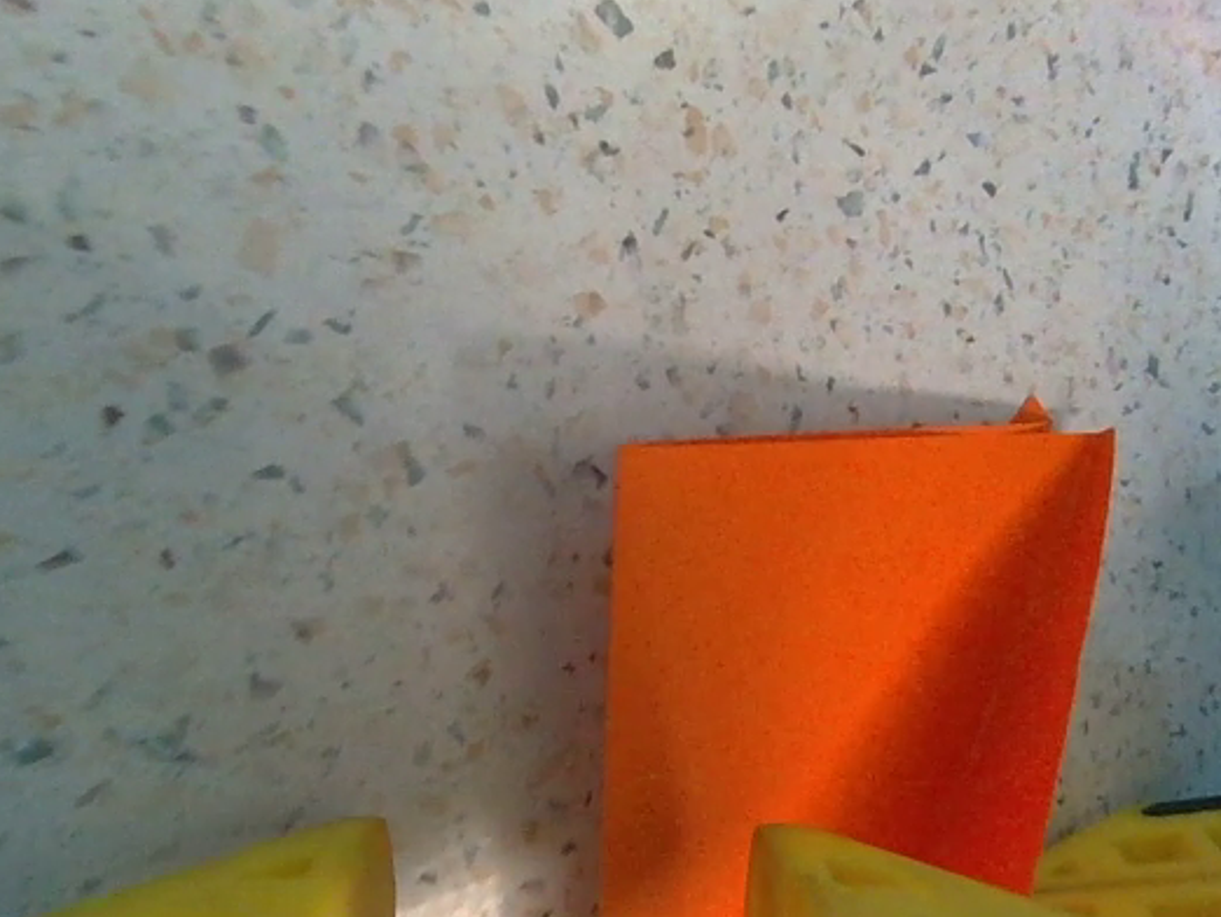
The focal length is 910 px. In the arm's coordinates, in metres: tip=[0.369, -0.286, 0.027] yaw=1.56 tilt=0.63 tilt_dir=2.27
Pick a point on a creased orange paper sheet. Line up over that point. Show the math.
Creased orange paper sheet: at (850, 609)
Going straight down, the gripper lands at: (506, 820)
Error right in the image ≈ 0.049 m
Error up in the image ≈ 0.022 m
Image right, in the arm's axes = (cos(yaw), sin(yaw)) = (cos(1.56), sin(1.56)) = (0.011, 1.000)
Image up, in the arm's axes = (-sin(yaw), cos(yaw)) = (-1.000, 0.011)
Move = error right * image right + error up * image up = 0.049 * (0.011, 1.000) + 0.022 * (-1.000, 0.011) = (-0.021, 0.049) m
Target = tip + move = (0.369, -0.286) + (-0.021, 0.049) = (0.348, -0.237) m
Length of the move = sqrt((-0.021)^2 + 0.049^2) = 0.053 m
Lined up before the move (within 0.02 m)? 0.053 >= 0.02, so no
